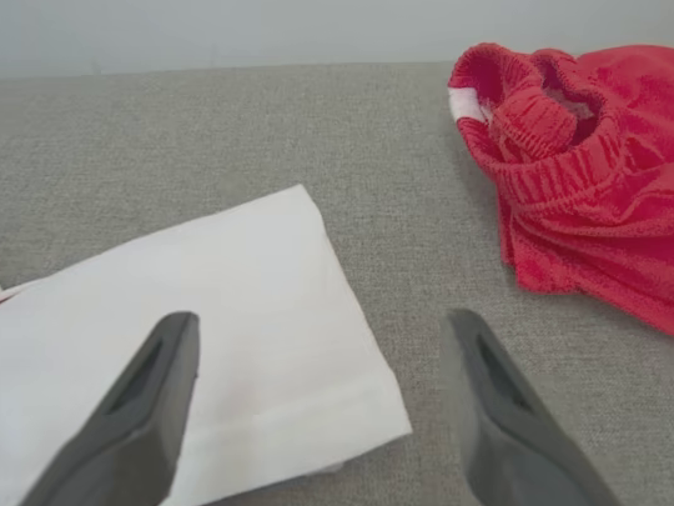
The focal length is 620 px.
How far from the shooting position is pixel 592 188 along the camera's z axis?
0.196 metres

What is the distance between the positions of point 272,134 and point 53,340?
17.0 centimetres

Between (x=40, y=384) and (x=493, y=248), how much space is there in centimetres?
16.1

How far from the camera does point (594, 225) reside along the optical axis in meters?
0.195

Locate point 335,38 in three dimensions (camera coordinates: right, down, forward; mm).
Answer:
(-2, -178, 511)

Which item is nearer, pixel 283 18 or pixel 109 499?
pixel 109 499

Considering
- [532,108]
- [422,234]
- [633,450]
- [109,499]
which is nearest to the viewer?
[109,499]

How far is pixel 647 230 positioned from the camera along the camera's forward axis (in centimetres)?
18.8

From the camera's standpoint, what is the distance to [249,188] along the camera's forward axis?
0.871ft

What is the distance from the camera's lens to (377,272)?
0.226 meters

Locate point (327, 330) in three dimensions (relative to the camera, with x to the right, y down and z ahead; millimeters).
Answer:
(-3, 20, 161)

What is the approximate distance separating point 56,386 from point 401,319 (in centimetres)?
11.0

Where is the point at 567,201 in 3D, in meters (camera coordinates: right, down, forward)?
(0.073, -0.016, 0.194)

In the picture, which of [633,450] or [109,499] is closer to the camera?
[109,499]

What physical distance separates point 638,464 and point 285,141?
0.199 metres

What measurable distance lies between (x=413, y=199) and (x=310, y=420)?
129 millimetres

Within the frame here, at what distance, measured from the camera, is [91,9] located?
49.5 centimetres

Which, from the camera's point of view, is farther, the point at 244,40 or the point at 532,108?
the point at 244,40

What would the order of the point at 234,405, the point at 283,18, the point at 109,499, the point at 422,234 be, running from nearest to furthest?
the point at 109,499 < the point at 234,405 < the point at 422,234 < the point at 283,18

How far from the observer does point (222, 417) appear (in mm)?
150

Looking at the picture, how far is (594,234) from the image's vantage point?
19.4 centimetres

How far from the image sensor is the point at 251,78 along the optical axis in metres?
0.354
